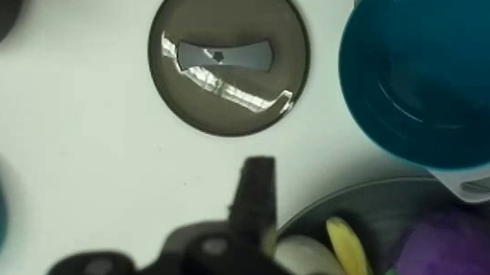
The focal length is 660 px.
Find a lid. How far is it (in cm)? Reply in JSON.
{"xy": [225, 40], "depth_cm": 44.1}
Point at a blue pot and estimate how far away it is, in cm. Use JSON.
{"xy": [451, 42], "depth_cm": 40.2}
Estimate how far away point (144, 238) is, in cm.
47.9
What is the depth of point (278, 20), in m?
0.433
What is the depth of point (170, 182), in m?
0.468
